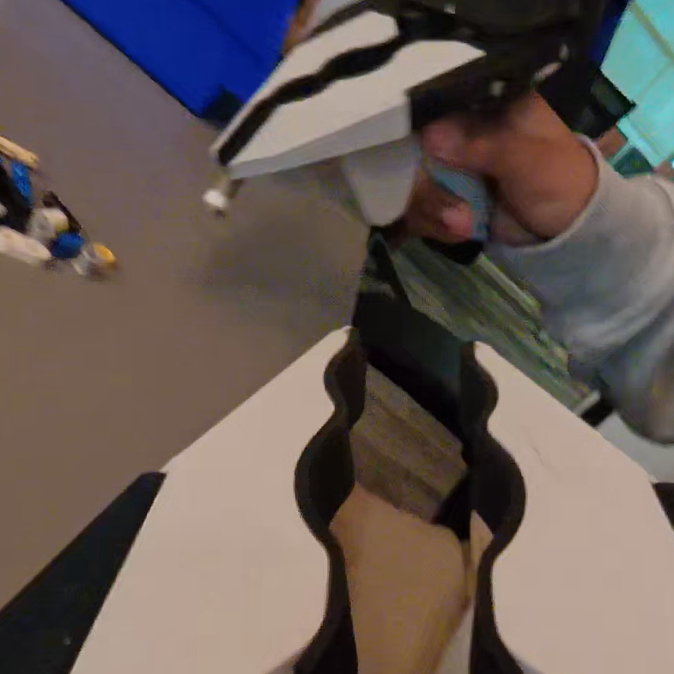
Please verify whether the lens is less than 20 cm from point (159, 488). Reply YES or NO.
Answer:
YES
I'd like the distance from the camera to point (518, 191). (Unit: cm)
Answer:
about 31.9 cm
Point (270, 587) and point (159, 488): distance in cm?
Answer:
about 2.5 cm
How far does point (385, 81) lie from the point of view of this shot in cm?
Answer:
about 25.3 cm
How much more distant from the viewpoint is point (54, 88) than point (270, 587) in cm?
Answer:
about 26.5 cm
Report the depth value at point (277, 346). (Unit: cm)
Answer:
about 30.5 cm
